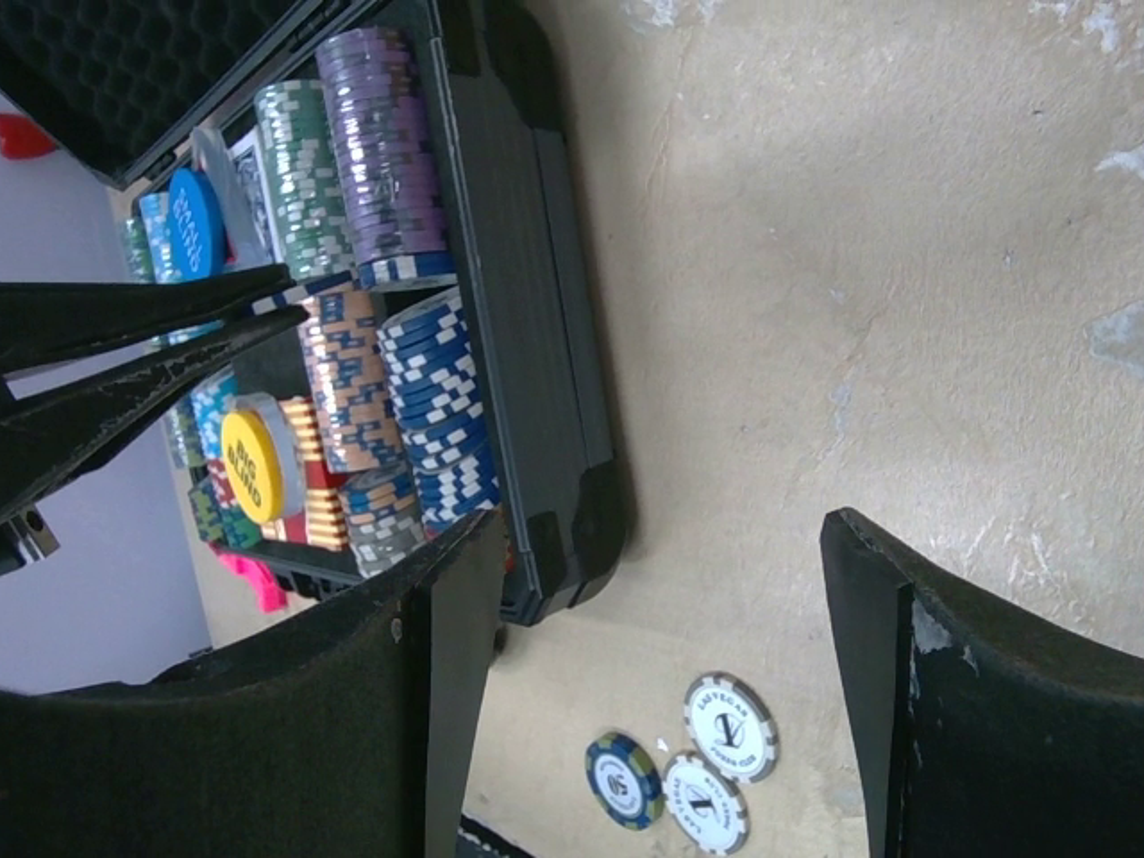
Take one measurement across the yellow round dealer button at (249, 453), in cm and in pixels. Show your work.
Physical size ≈ 4.8 cm
Endpoints: (237, 412), (270, 521)
Size in the image = √((270 − 237)² + (521 − 412)²) = 114 px
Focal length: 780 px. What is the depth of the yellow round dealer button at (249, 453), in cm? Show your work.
Depth = focal length × physical size / size in the image = 780 × 4.8 / 114 = 32.8 cm
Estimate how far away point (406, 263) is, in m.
0.237
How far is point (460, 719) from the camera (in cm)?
11.8
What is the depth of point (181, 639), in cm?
72.0
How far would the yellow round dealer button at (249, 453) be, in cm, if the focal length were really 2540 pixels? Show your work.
Depth = focal length × physical size / size in the image = 2540 × 4.8 / 114 = 106.9 cm
